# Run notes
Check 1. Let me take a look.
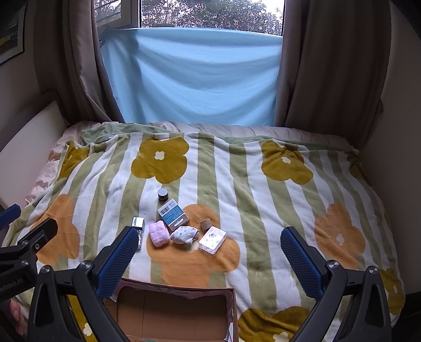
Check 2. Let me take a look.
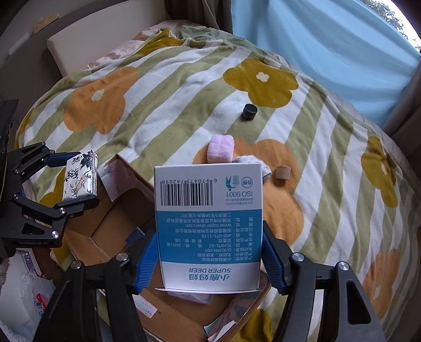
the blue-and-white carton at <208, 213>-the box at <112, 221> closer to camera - the blue-and-white carton
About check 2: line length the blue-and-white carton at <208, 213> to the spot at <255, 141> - 31.7 cm
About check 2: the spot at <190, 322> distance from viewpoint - 19.1 cm
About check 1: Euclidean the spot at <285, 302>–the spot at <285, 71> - 93.9 cm
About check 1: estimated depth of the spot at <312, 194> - 54.9 cm
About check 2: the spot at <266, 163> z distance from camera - 35.7 cm
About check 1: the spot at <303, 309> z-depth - 27.4 cm
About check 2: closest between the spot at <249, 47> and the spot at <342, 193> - the spot at <342, 193>
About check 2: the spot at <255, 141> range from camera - 37.5 cm
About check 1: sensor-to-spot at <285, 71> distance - 68.8 cm
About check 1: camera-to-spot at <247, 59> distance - 76.4 cm
